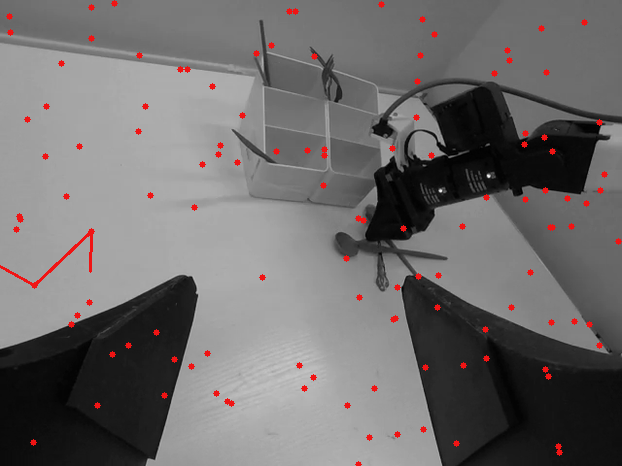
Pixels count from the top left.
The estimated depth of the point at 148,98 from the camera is 55.9 cm.
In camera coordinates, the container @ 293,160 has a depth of 52.9 cm.
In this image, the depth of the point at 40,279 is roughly 36.1 cm.
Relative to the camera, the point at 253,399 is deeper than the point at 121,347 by 28.9 cm.
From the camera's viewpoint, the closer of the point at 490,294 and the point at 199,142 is the point at 199,142.
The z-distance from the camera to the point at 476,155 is 41.9 cm.
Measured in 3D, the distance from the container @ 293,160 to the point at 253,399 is 31.0 cm.
